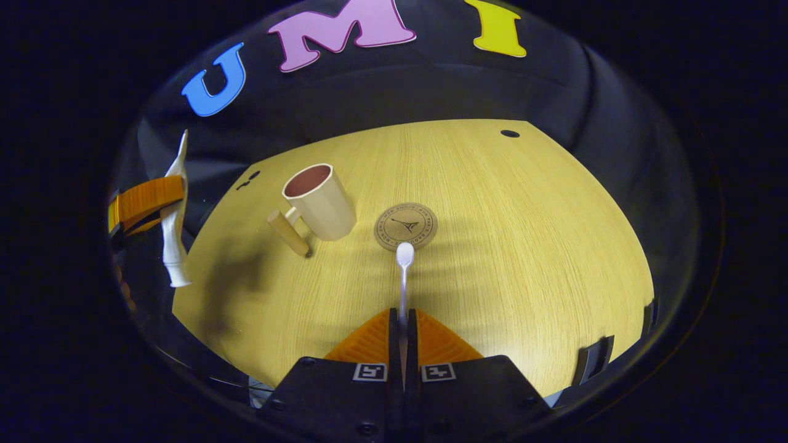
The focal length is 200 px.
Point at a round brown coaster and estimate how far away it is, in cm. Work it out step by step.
Position in the image: (406, 223)
Edge pixels: (374, 229), (436, 223)
Size in the image = √((436 − 374)² + (229 − 223)²) = 62 px
True size ≈ 9.1 cm
Depth = focal length × true size ÷ size in the image = 200 × 9.1 ÷ 62 = 29.4 cm
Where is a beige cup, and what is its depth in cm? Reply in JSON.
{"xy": [313, 191], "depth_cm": 21.9}
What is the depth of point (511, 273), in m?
0.197
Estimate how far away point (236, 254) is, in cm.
32.6
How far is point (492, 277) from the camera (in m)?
0.202
